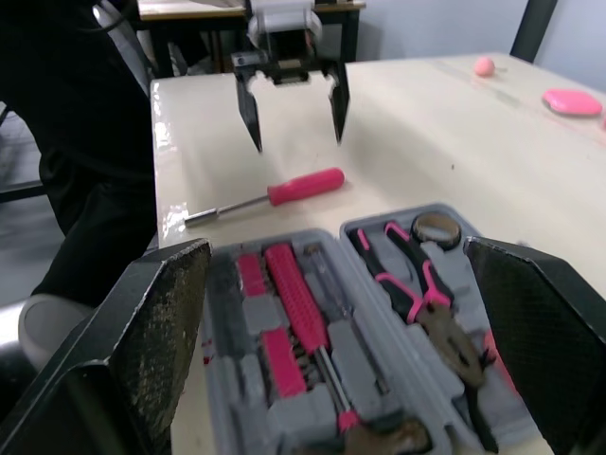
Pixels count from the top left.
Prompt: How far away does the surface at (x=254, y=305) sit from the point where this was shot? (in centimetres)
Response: Close to 26.6 centimetres.

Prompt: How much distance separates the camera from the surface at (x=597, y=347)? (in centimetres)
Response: Roughly 5.7 centimetres.

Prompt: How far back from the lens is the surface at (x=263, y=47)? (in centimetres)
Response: About 34.2 centimetres from the camera.

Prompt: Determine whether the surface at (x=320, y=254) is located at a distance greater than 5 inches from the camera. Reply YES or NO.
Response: YES.

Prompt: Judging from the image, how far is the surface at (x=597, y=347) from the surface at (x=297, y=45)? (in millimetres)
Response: I'd say 344 millimetres.

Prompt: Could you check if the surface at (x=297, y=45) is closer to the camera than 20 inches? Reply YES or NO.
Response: YES.

